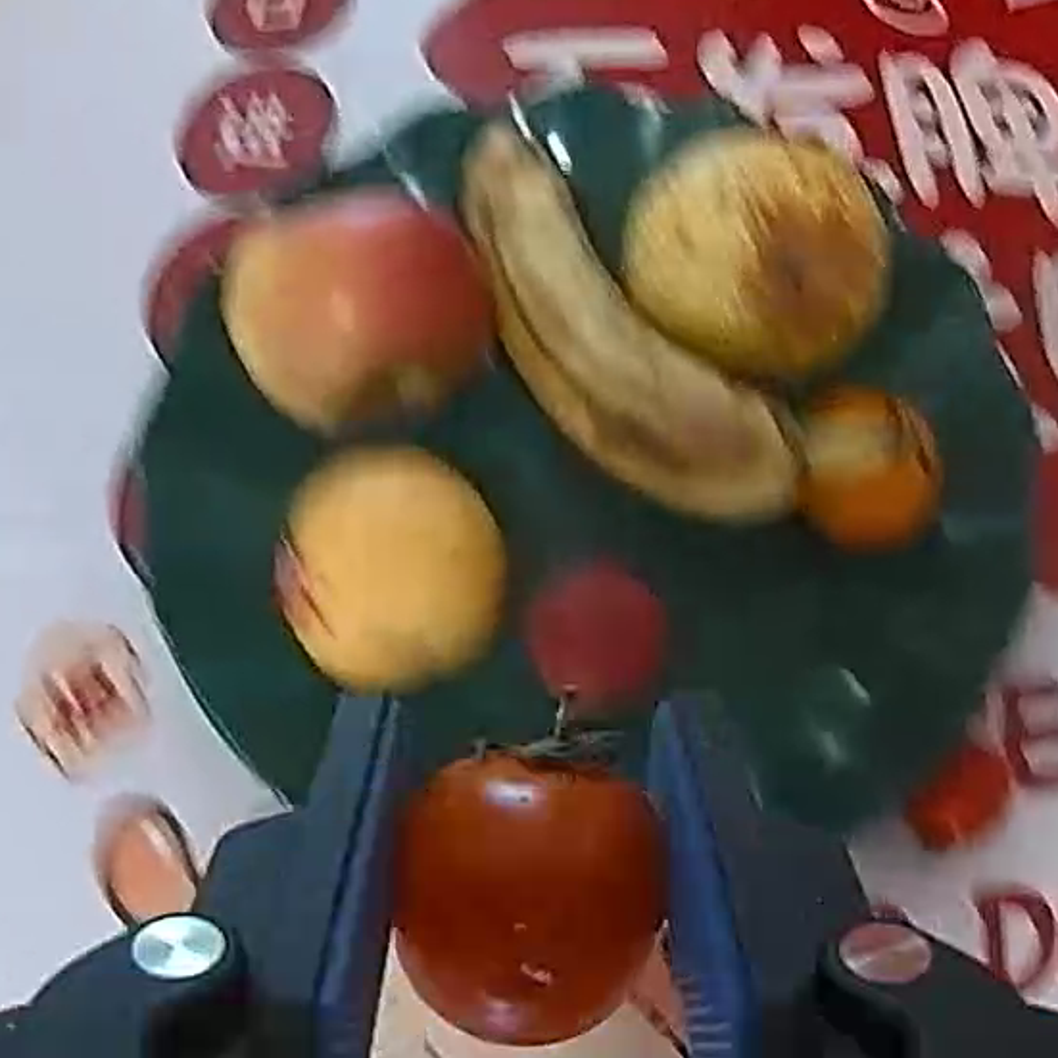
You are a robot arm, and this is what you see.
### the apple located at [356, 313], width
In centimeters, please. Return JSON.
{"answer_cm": 7}

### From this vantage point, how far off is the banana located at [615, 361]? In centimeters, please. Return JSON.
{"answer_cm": 29}

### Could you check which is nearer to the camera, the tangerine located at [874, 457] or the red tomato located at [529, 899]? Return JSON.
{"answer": "red tomato"}

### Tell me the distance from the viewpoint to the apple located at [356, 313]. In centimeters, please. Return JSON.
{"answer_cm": 29}

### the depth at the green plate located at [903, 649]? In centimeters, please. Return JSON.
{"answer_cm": 29}

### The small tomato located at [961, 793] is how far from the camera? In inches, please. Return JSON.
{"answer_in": 10}

